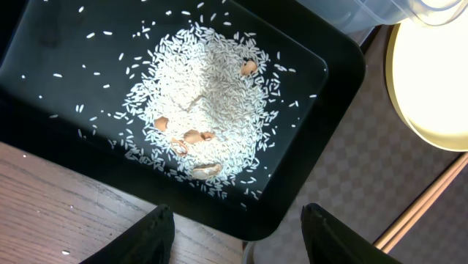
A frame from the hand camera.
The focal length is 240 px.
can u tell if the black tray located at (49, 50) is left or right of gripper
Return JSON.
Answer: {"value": "left"}
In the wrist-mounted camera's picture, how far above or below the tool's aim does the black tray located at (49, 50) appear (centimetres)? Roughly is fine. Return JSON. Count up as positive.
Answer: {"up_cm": 5}
